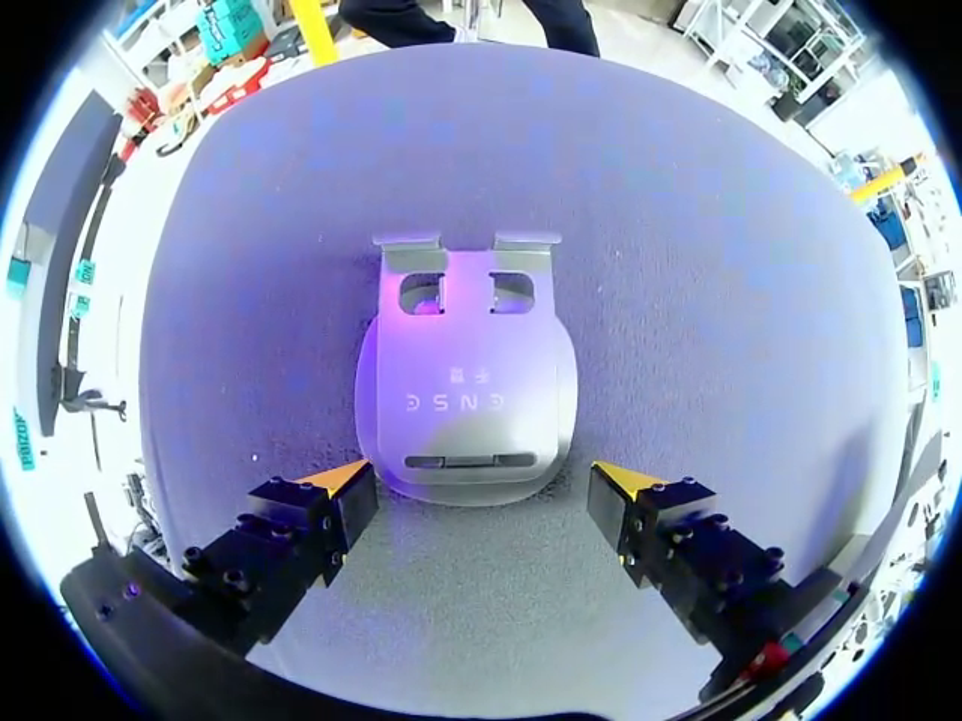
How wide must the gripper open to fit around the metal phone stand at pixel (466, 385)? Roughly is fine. ~8 cm
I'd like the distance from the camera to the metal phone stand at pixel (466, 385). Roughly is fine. ~10 cm
